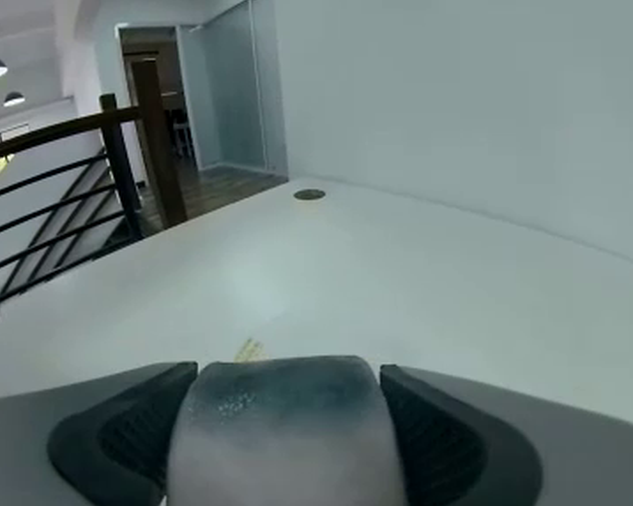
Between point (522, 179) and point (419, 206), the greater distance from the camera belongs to point (419, 206).
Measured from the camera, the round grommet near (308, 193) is 498 mm away.
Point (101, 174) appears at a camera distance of 2193 mm.
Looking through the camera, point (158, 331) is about 211 mm away.
